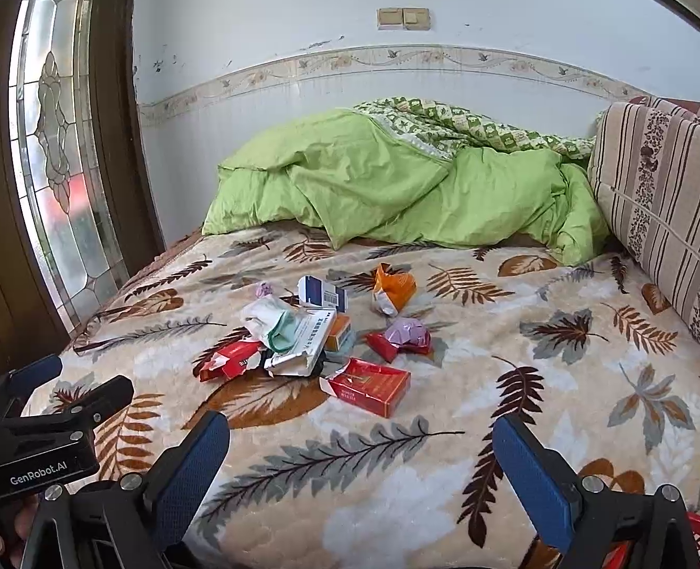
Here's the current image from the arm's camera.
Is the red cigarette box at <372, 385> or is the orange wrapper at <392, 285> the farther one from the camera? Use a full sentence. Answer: Ranking the red cigarette box at <372, 385> and the orange wrapper at <392, 285> by depth, the farther comes out as the orange wrapper.
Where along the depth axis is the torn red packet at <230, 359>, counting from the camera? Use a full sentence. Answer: From where the picture was taken, the torn red packet at <230, 359> is about 339mm away.
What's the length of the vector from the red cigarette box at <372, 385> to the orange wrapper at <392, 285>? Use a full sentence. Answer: A straight line from the red cigarette box at <372, 385> to the orange wrapper at <392, 285> would be 178mm long.
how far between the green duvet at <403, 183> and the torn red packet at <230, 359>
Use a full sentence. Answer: The distance separating the green duvet at <403, 183> and the torn red packet at <230, 359> is roughly 572mm.
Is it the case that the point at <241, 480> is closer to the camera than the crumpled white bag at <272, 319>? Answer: Yes
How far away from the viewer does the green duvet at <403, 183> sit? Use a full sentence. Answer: In this image, the depth of the green duvet at <403, 183> is roughly 733mm.
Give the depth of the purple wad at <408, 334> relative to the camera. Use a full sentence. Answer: The range from the camera to the purple wad at <408, 334> is 393mm.
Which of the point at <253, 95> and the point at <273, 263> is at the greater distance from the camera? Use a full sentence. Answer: When the point at <253, 95> and the point at <273, 263> are compared by camera distance, the farther is the point at <253, 95>.
